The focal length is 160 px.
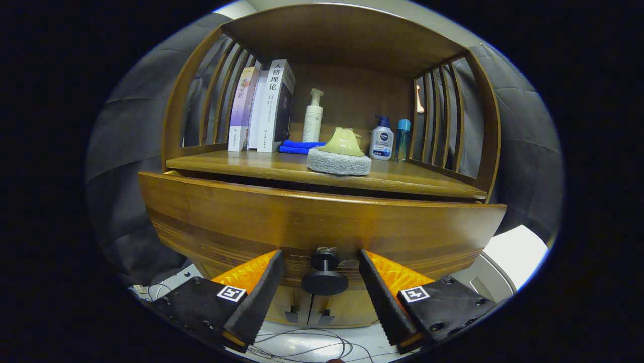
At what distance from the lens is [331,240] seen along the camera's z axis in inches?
5.66

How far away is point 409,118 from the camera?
0.47 m

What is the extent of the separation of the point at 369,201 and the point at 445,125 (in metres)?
0.37

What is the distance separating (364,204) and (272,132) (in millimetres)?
276

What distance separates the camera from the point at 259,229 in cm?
14.0

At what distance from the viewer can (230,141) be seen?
299 millimetres

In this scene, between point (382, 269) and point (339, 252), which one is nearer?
point (382, 269)

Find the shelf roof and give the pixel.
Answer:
(342,35)

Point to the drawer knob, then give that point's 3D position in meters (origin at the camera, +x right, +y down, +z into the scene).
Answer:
[324, 278], at (-0.001, 0.083, 0.115)

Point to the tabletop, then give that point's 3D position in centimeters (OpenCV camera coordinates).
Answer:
(282, 169), at (-4.6, -2.3, 16.8)

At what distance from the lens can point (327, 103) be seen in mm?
460

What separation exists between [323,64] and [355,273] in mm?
643

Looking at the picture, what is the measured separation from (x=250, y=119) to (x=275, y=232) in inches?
12.23

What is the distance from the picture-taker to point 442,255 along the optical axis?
0.515 feet

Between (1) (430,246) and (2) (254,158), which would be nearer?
(1) (430,246)

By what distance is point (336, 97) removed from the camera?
0.45 metres

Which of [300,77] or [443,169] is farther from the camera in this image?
[300,77]

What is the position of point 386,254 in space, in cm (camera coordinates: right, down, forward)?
(6.3, 7.9, 15.1)

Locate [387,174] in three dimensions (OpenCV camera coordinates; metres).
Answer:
(0.083, -0.022, 0.210)

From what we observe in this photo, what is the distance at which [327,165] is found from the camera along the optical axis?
0.17 metres
